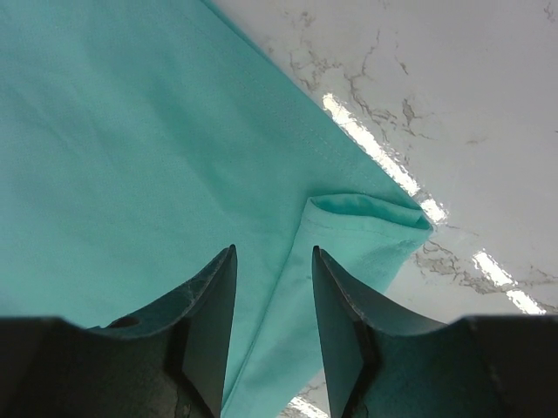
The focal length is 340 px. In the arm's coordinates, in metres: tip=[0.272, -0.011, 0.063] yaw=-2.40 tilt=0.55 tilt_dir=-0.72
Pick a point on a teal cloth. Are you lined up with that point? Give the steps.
Teal cloth: pixel (159, 145)
Going straight down, the gripper lands at: (279, 216)
Offset right in the picture ≈ -0.067 m
Offset up in the picture ≈ 0.041 m
Picture right, in the arm's axes = (cos(yaw), sin(yaw)) = (cos(-2.40), sin(-2.40)) = (-0.737, -0.675)
Picture up, in the arm's axes = (-sin(yaw), cos(yaw)) = (0.675, -0.737)
Move = offset right * picture right + offset up * picture up = -0.067 * (-0.737, -0.675) + 0.041 * (0.675, -0.737) = (0.077, 0.015) m
New position = tip + move = (0.272, -0.011) + (0.077, 0.015) = (0.349, 0.004) m
Length of the move = sqrt(0.077^2 + 0.015^2) = 0.078 m
Lined up (within 0.02 m)? 0.078 >= 0.02, so no
